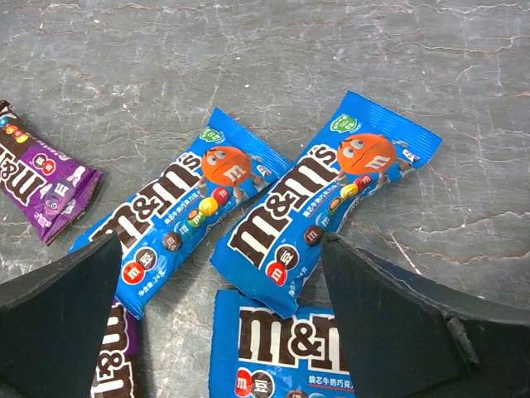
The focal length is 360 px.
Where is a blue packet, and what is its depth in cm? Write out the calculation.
Location: (370, 147)
Edges: (243, 293), (398, 115)
Size in the image = √((398 - 243)² + (293 - 115)²) = 236 px
True size ≈ 13.4 cm
Depth = focal length · true size / size in the image = 360 · 13.4 / 236 = 20.4 cm
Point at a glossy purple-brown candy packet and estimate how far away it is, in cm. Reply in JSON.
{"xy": [45, 182], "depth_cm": 25.0}
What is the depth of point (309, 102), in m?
0.243
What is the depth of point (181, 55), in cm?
28.1
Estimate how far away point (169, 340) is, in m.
0.216
